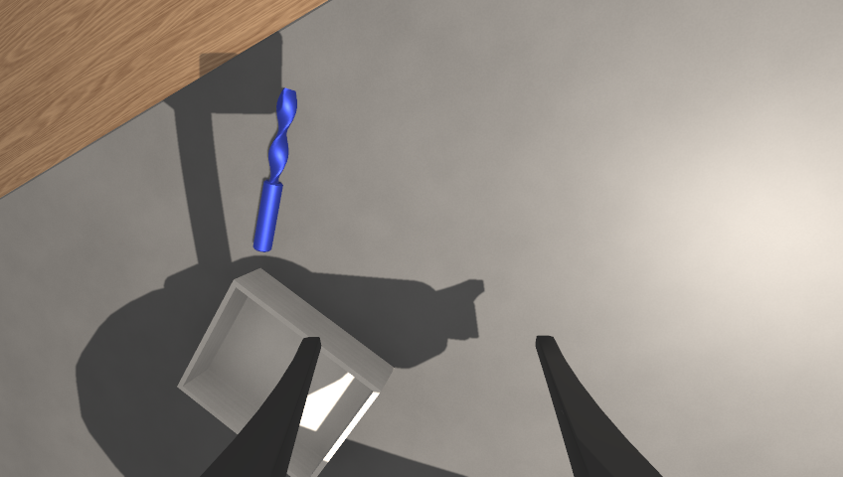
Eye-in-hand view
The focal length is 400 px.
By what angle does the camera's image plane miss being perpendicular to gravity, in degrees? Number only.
17
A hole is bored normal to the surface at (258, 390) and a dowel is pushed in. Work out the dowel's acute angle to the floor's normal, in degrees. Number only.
0
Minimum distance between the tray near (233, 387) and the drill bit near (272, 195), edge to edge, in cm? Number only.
1.2
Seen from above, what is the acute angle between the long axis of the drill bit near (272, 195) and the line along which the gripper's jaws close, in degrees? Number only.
74
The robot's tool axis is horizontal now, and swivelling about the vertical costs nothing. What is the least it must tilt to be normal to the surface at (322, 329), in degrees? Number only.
0
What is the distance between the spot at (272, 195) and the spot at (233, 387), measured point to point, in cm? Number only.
11.8
